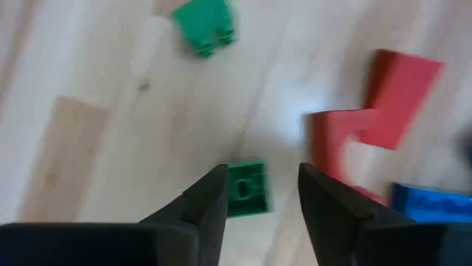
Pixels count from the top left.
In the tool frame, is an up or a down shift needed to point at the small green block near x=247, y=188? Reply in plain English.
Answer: To aim directly at the small green block near x=247, y=188, the end effector must shift, in its own frame, down.
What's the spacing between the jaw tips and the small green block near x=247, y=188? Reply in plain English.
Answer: The Euclidean distance from the gripper fingertips to the small green block near x=247, y=188 is 36 millimetres.
